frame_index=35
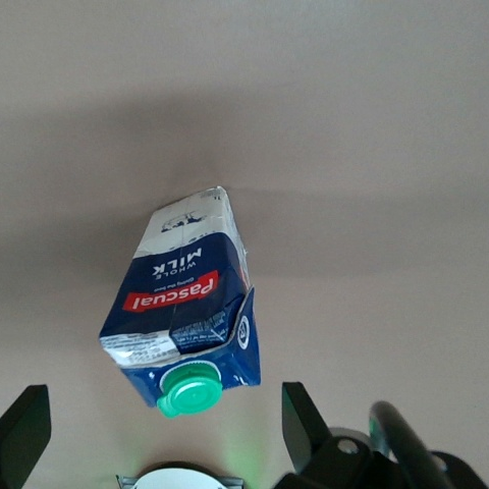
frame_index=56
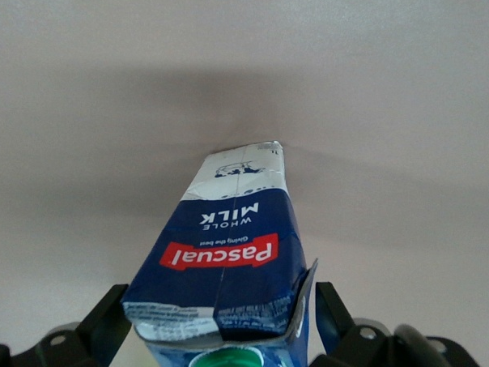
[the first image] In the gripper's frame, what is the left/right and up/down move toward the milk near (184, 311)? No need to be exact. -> 1 centimeter to the right, 2 centimeters up.
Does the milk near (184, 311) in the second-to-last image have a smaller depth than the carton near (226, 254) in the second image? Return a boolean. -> False
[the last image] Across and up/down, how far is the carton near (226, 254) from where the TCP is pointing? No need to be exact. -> 0 centimeters to the right, 3 centimeters up.
